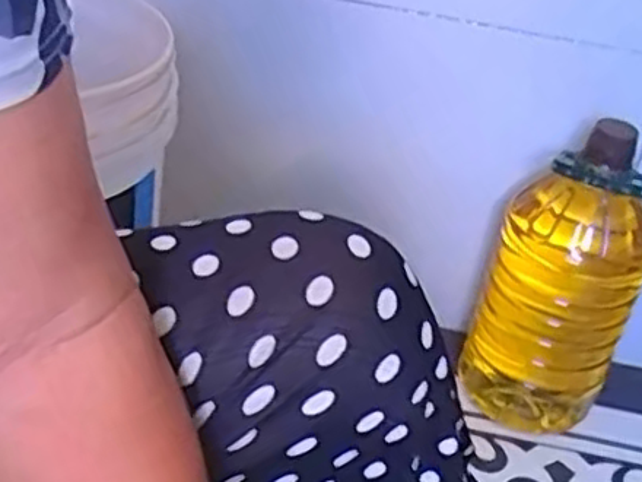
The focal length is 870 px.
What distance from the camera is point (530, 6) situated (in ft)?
2.853

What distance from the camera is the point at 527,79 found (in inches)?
35.59

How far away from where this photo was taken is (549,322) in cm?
92.0

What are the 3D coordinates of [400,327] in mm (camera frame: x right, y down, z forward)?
(40, 43, 435)

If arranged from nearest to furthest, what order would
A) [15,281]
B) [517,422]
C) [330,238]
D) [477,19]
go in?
[15,281]
[330,238]
[477,19]
[517,422]

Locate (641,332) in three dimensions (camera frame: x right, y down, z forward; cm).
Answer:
(43.6, 12.4, 119.0)

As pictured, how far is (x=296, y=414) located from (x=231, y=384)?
37 millimetres

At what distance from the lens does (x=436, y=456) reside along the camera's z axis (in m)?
0.517

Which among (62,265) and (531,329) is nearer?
(62,265)

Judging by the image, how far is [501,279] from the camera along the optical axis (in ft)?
3.090

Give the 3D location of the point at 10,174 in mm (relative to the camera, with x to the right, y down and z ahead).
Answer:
(-110, -24, 308)

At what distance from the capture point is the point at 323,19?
90.5 centimetres

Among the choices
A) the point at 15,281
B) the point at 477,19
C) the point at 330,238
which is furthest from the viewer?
the point at 477,19

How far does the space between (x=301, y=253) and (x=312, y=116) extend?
52.4cm

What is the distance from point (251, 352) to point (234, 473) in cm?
6.7

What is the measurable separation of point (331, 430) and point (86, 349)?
0.462 feet

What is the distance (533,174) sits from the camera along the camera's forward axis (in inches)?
37.01

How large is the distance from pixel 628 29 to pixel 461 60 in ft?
0.537

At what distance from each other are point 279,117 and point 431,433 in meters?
0.517

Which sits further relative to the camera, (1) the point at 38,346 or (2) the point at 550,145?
(2) the point at 550,145

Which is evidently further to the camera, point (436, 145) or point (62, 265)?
point (436, 145)

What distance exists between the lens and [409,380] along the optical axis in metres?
0.448

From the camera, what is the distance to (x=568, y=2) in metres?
0.861
